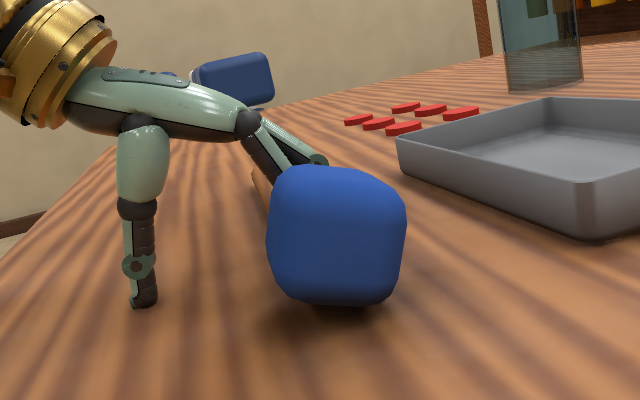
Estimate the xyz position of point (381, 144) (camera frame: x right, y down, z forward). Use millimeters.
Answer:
(63, -57, 599)

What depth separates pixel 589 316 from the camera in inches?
7.81

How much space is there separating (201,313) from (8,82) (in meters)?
0.132

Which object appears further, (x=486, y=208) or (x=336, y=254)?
(x=486, y=208)

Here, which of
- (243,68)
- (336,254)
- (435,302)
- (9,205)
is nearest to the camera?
(336,254)

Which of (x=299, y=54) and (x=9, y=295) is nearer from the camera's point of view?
(x=9, y=295)

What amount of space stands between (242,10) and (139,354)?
4.936m

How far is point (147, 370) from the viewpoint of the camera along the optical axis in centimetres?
23.0

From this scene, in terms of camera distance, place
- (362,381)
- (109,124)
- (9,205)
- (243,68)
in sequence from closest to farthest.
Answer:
(362,381), (109,124), (243,68), (9,205)

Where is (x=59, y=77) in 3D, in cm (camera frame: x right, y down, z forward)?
(-11.5, -5.4, 25.9)

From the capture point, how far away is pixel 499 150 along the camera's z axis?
0.448 meters

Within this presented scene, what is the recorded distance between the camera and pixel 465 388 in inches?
6.87

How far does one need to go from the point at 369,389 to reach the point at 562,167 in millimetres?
241

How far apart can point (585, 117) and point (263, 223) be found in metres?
0.251

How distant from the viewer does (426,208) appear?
355 mm

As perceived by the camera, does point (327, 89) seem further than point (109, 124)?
Yes

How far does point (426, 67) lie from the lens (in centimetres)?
535.4

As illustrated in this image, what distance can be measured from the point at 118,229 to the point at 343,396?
1.134ft

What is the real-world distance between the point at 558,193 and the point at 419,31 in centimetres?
529.7

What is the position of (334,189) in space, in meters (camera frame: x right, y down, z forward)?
(0.005, -0.004, 0.213)

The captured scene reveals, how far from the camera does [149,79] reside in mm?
275

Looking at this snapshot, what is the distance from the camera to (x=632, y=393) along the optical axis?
157 mm

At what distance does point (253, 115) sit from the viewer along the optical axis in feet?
0.926
